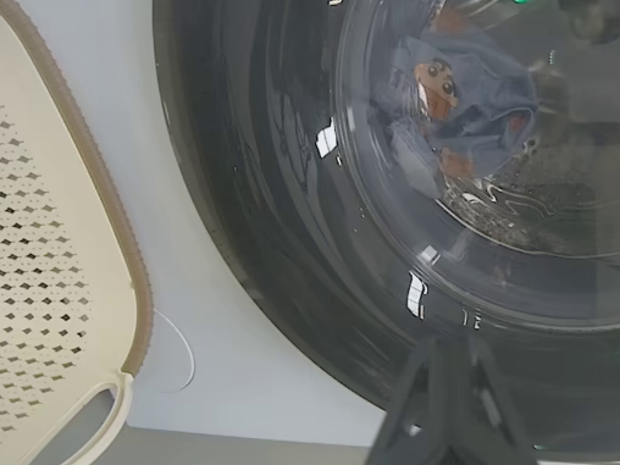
**Checking: how far is the point at <92, 239> from my camera right now?**
458mm.

**Tell me the distance from the viewpoint to the point at <14, 310>.**
491mm.

**Which is nearer to us in this shot, the point at <181, 234> or the point at <292, 215>?**
The point at <292, 215>.

**Which is farther out, the point at <583, 264> or the point at <271, 380>?**
The point at <271, 380>.

**Determine the distance from the point at <292, 215> to the point at <271, 380>.**
188mm.

**camera to the point at <56, 258> distance pls**
471mm.

